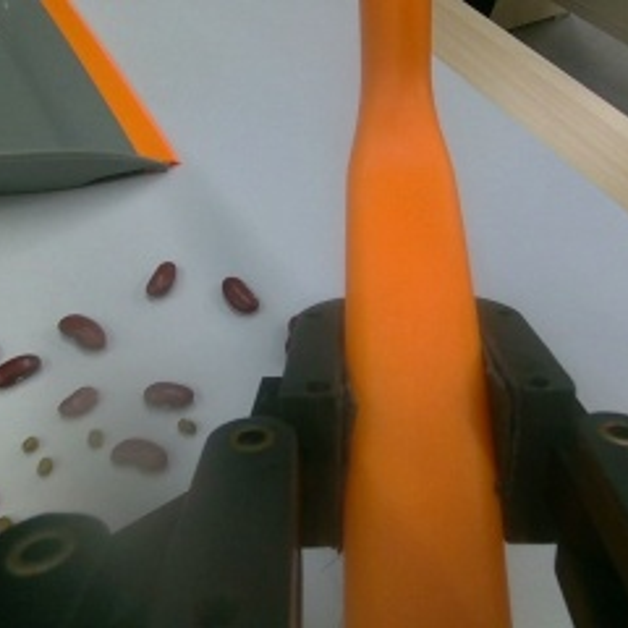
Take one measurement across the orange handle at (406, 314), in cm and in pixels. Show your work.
True span ≈ 2.0 cm
Edges: (346, 316), (474, 312)
Span in the image = sqrt((474 - 346)^2 + (316 - 312)^2) = 128 px
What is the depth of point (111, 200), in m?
0.230
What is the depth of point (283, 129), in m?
0.271
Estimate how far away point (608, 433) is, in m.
0.069
